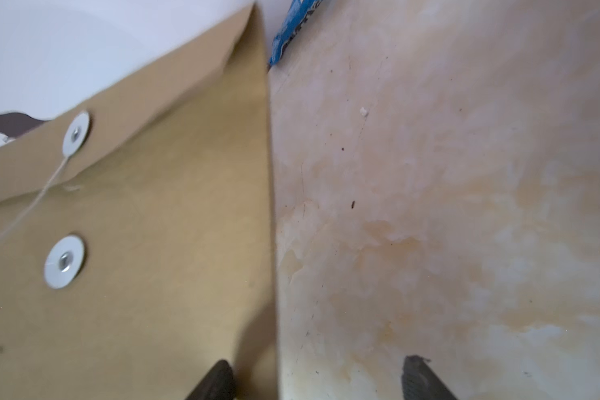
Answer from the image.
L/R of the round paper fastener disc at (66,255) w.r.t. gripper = left
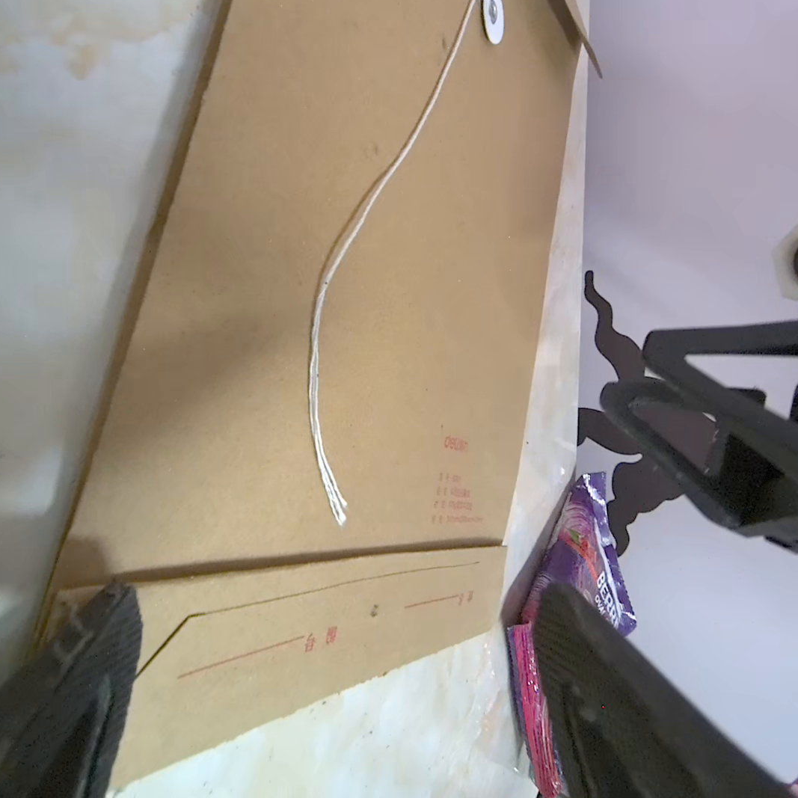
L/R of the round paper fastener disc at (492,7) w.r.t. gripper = right
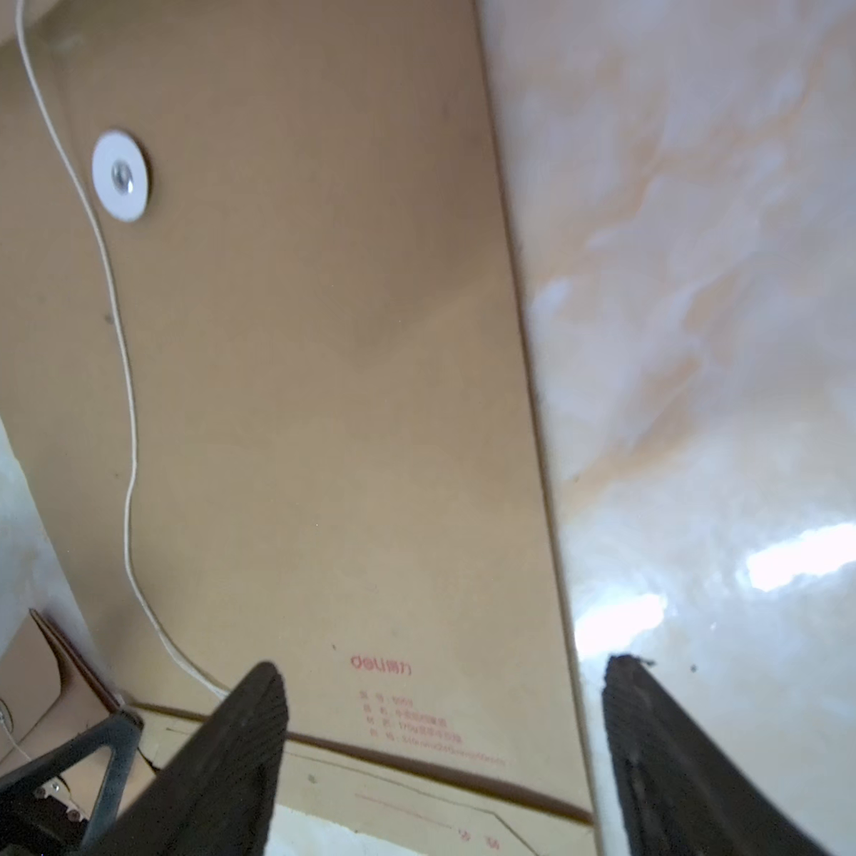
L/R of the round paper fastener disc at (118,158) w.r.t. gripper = left
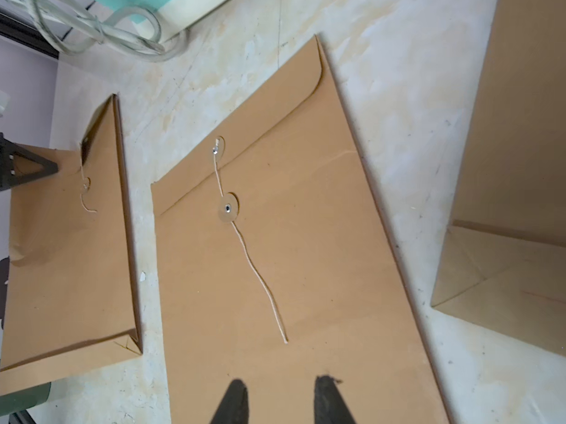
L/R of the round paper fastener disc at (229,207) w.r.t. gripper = left
